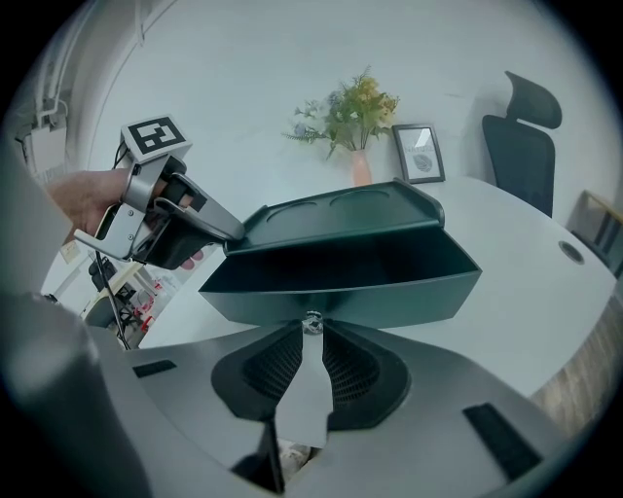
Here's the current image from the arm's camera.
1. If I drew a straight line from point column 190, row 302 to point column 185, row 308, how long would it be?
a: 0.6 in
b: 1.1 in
a
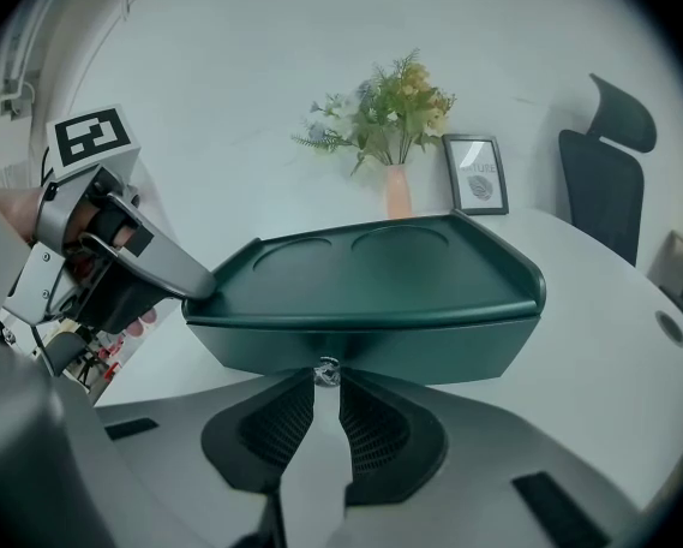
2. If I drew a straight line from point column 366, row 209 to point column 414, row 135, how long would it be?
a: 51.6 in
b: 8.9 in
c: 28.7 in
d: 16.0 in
b
